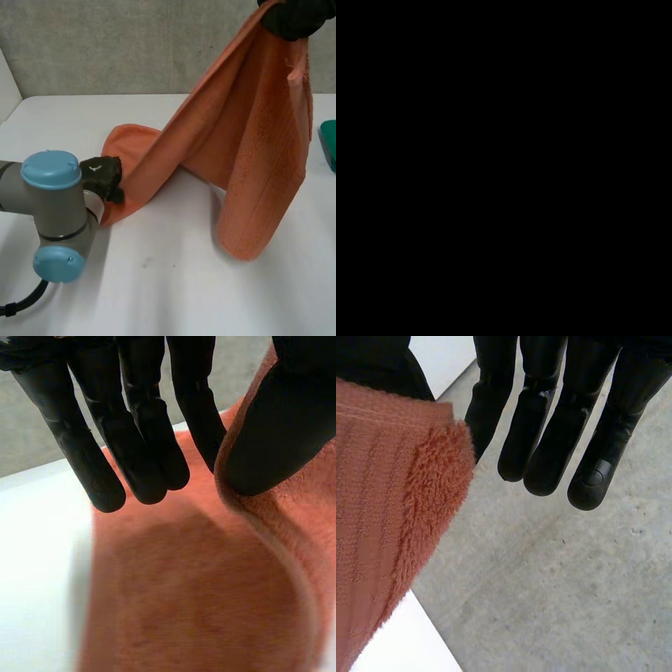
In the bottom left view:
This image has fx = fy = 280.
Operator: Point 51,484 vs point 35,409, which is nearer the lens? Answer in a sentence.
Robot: Point 51,484 is nearer the lens.
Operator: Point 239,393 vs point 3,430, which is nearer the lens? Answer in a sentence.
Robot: Point 3,430 is nearer the lens.
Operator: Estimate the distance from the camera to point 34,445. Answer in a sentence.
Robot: It's 22.9 in away.
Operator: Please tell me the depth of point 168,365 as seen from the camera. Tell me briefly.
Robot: 23.2 in or so.
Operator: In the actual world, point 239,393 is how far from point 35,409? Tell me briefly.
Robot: 17.7 in or so.
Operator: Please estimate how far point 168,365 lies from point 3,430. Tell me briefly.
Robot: approx 14.4 in
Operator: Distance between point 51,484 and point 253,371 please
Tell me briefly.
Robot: 20.1 in
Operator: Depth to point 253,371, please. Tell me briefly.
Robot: Approximately 25.0 in.
